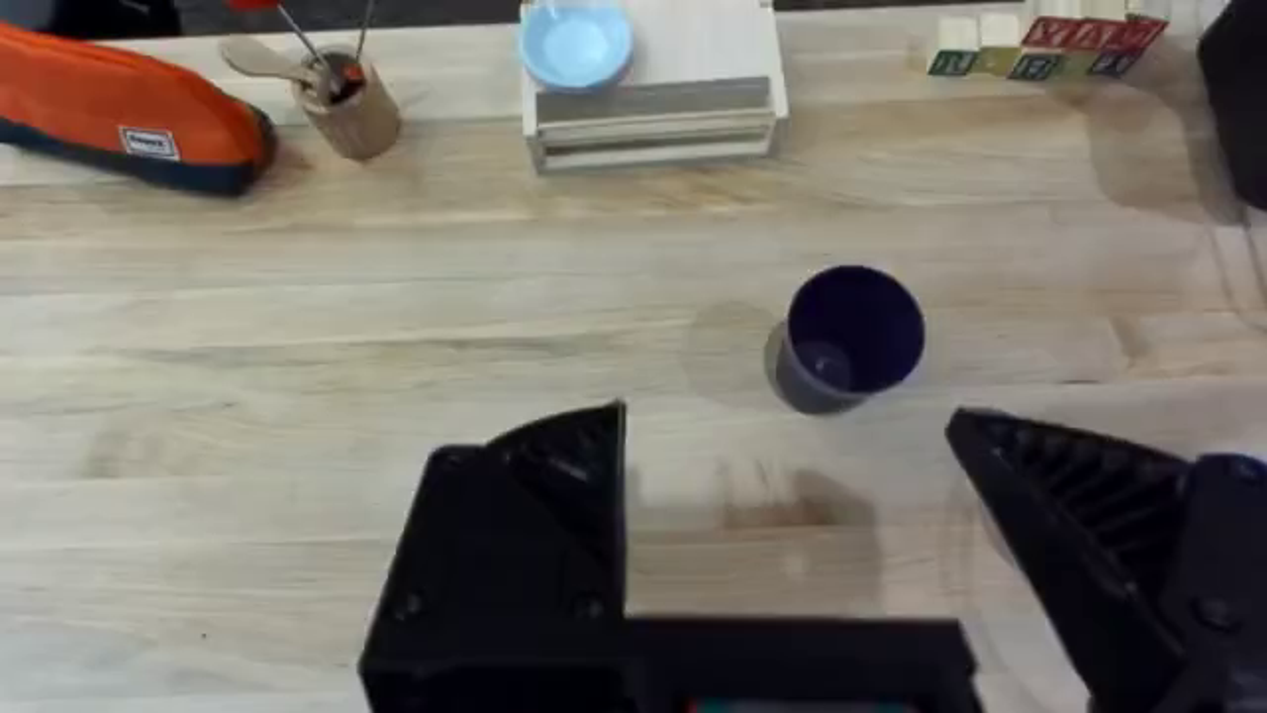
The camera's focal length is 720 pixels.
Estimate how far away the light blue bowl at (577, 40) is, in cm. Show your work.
Actual size: about 7.8 cm
Edges: (519, 46), (632, 46)
Apparent size = 632 - 519 = 113 px
Depth = focal length * actual size / apparent size = 720 * 7.8 / 113 = 49.7 cm
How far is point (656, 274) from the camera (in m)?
0.524
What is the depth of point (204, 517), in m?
0.484
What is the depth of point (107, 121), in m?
0.507
